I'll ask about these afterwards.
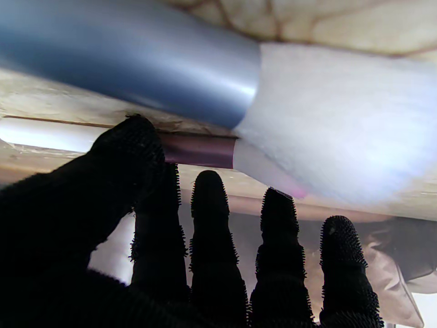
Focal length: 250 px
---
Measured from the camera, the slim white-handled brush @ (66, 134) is 4.6 in away.
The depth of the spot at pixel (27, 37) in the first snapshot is 1.5 in.
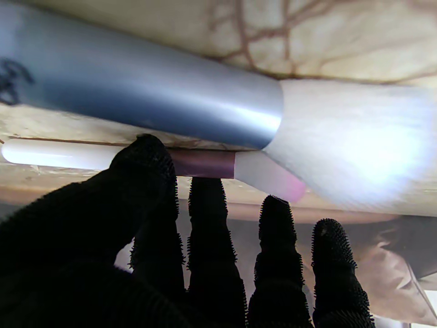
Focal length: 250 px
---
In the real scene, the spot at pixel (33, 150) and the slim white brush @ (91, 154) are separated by 1.1 in, point to point.
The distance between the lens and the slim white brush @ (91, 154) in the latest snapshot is 4.7 in.
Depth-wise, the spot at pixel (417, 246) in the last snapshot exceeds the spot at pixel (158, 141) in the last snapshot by 11.8 in.
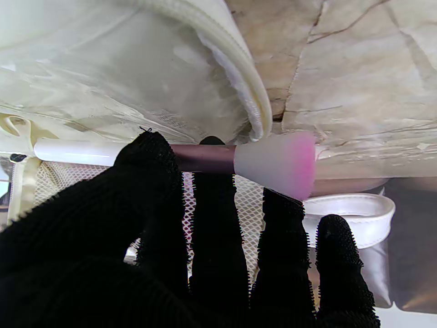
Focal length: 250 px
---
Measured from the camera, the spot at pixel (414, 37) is 3.0 in away.
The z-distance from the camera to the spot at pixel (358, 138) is 7.0 in.
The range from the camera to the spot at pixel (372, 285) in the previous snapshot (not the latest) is 15.1 in.
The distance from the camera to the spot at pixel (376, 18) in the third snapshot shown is 2.7 in.
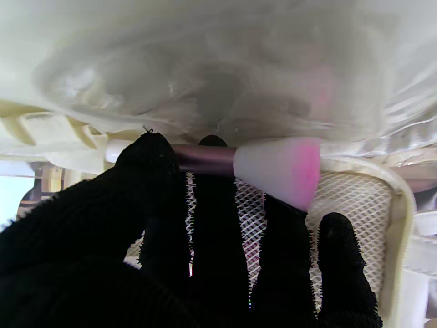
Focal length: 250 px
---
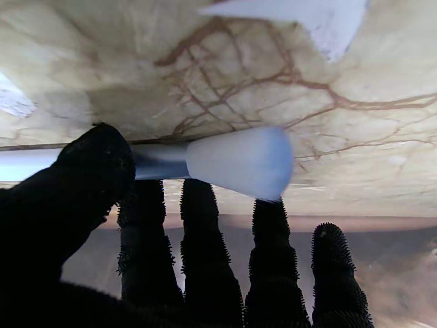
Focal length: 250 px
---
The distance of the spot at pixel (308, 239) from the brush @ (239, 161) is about 15.2 in.
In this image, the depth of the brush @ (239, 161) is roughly 3.5 in.
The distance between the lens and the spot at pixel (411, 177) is 5.6 in.
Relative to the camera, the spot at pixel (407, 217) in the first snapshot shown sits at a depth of 16.0 in.
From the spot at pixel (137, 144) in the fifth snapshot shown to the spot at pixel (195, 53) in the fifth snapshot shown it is 2.5 in.
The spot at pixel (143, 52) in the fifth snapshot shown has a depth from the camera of 2.1 in.
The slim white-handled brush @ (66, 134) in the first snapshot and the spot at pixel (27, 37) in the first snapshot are 3.5 in apart.
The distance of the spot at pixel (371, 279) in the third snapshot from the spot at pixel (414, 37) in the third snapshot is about 18.0 in.
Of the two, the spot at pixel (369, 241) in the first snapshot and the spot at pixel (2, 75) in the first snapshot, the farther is the spot at pixel (369, 241) in the first snapshot.
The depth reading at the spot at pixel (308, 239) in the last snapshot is 16.6 in.
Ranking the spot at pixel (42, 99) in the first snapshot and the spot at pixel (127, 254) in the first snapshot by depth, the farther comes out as the spot at pixel (127, 254) in the first snapshot.
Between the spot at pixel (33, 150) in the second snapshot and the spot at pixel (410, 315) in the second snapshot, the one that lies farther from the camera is the spot at pixel (410, 315) in the second snapshot.
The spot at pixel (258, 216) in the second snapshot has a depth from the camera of 16.9 in.
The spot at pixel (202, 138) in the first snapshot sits 4.2 in from the camera.
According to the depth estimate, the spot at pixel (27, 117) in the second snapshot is 3.5 in from the camera.
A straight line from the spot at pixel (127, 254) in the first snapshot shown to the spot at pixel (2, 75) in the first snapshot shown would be 15.4 in long.
